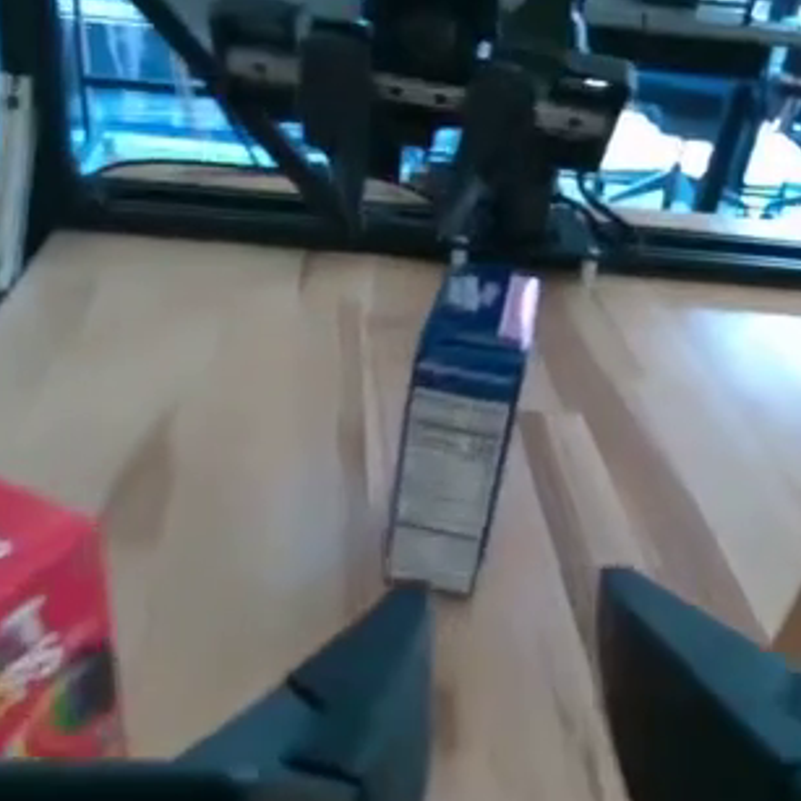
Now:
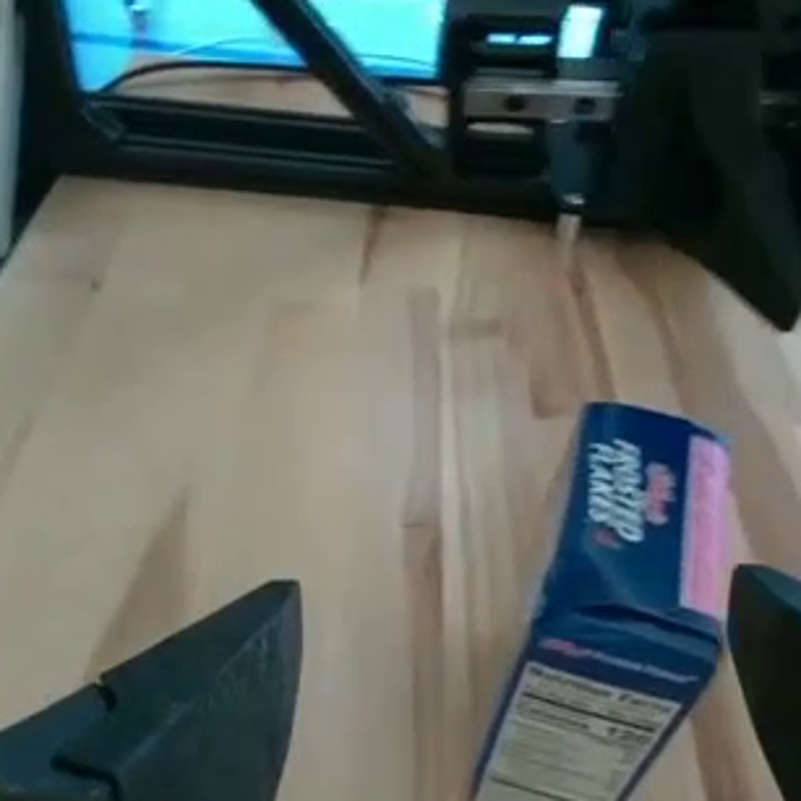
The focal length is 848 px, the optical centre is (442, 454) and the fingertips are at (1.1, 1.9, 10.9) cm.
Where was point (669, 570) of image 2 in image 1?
[495, 321]
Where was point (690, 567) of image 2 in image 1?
[507, 314]
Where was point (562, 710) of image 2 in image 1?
[438, 431]
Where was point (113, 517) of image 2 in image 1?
[113, 428]
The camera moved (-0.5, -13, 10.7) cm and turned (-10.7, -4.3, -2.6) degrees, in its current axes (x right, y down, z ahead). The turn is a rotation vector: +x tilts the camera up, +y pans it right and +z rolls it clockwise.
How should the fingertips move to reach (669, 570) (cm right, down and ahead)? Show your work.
Match in image 1: (495, 321)
Lens distortion: small
Without the rotation = (495, 321) rotated by (10.7, 4.3, 2.6) degrees = (574, 154)
Disparity in y = 154 - 570 = -416 px
Pixels from centre = 154 - 454 = -300 px
Depth = (focal length * move down - pixels from centre * move ahead) / disparity = (848 * (-13) - (-300) * 10.7) / (-416) = (-11024 - (-3210)) / (-416) = -7814 / (-416) = 18.8 cm
Right of the camera = (x - centre x) * depth / focal length = (669 - 442) * 18.8 / 848 = 5.0 cm
Down from the camera = (y - centre y) * depth / focal length = (570 - 454) * 18.8 / 848 = 2.6 cm
Offset = (right, down, depth) - fingertips = (5.0, 2.6, 18.8) - (1.1, 1.9, 10.9) = (3.9, 0.7, 7.9) cm
Between the fingers? no
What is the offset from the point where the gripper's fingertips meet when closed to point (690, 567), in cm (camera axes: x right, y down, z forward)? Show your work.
Match in image 1: (507, 314)
Lens distortion: small
Without the rotation = (507, 314) rotated by (10.7, 4.3, 2.6) degrees = (587, 147)
Disparity in y = 147 - 567 = -420 px
Pixels from centre = 147 - 454 = -307 px
Depth = (focal length * move down - pixels from centre * move ahead) / disparity = (848 * (-13) - (-307) * 10.7) / (-420) = (-11024 - (-3284.9)) / (-420) = -7739.1 / (-420) = 18.4 cm
Right of the camera = (x - centre x) * depth / focal length = (690 - 442) * 18.4 / 848 = 5.4 cm
Down from the camera = (y - centre y) * depth / focal length = (567 - 454) * 18.4 / 848 = 2.5 cm
Offset = (right, down, depth) - fingertips = (5.4, 2.5, 18.4) - (1.1, 1.9, 10.9) = (4.3, 0.6, 7.5) cm
Between the fingers? no
